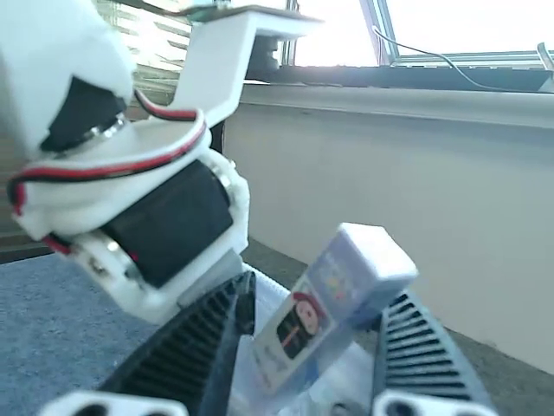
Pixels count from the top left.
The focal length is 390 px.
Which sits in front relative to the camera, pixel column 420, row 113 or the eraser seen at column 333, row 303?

the eraser seen at column 333, row 303

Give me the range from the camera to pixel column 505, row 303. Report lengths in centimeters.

42.6 centimeters

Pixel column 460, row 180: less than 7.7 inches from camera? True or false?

false

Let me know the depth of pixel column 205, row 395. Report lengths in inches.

3.2 inches

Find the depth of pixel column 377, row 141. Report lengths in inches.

20.2 inches

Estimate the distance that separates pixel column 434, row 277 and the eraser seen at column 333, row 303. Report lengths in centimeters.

41.9 centimeters

